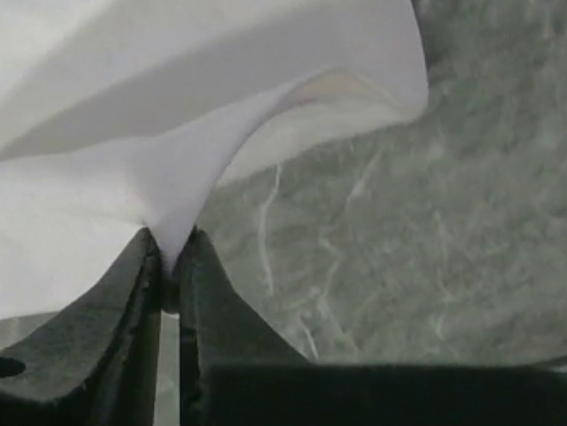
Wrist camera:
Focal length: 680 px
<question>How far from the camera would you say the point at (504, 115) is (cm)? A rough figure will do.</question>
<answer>Roughly 24 cm from the viewpoint.</answer>
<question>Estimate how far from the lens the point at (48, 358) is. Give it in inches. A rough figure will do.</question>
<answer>Depth: 3 in.</answer>
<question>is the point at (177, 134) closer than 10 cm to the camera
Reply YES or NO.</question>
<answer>NO</answer>
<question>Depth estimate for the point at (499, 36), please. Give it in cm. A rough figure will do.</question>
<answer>It's 22 cm away.</answer>
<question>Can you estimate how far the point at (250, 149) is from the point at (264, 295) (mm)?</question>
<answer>Roughly 74 mm.</answer>
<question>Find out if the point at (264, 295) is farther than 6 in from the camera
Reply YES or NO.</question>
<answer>YES</answer>
